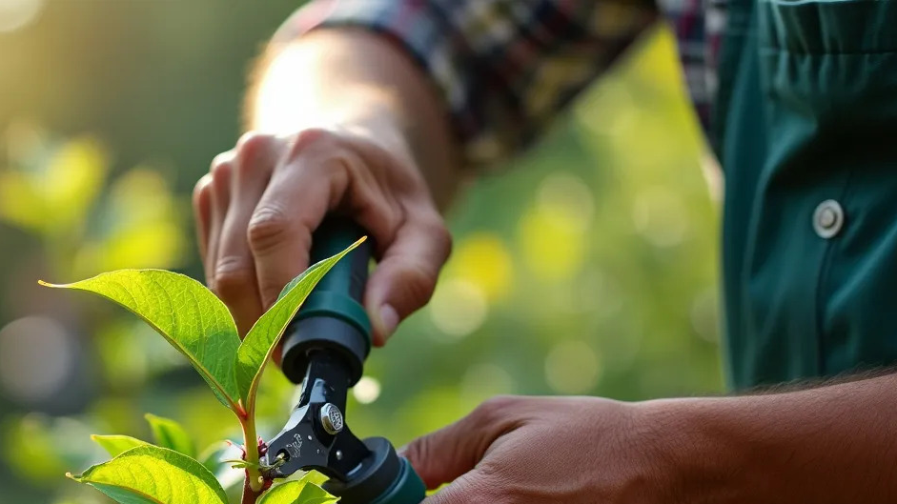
**For this image, determine the depth of the green leaf located at (177, 319).
[A] 86.3 cm [B] 52.5 cm**
[B]

**For this image, determine the depth of point (759, 260).
[A] 73.3 cm [B] 150.8 cm [C] 35.6 cm [D] 310.3 cm**
[A]

**For this image, determine the depth of the pruning shears.
[A] 92.9 cm [B] 60.5 cm**
[B]

**For this image, determine the depth of point (893, 77).
[A] 110.2 cm [B] 66.0 cm [C] 184.2 cm**
[B]

